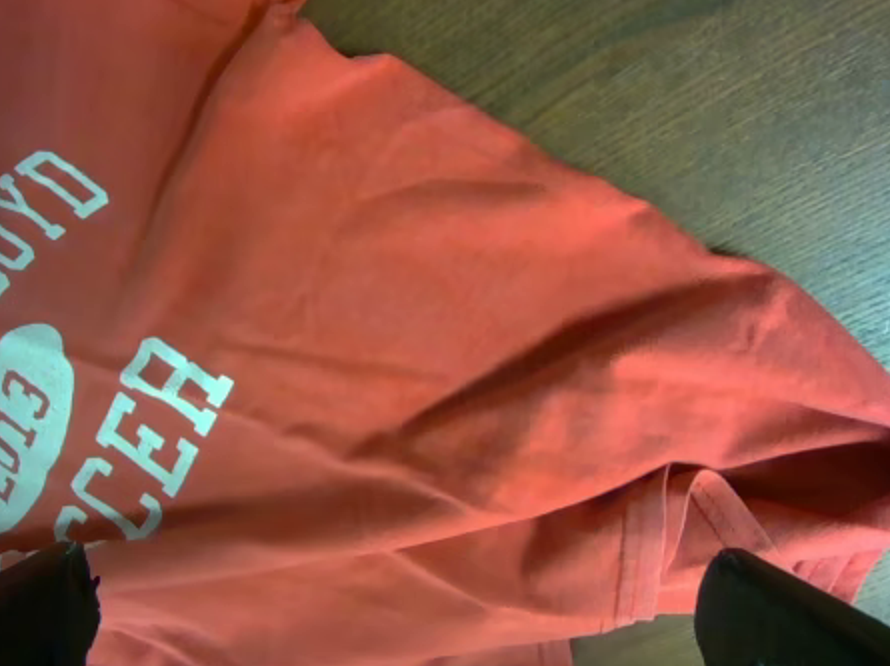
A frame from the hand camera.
**How much left-right adjustment before the fingers are lined up with the T-shirt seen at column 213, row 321? [cm] Round it.**
Left: 9 centimeters.

**how far ahead of the gripper tips is the T-shirt along its axis
[cm] Round it.**
20 centimeters.

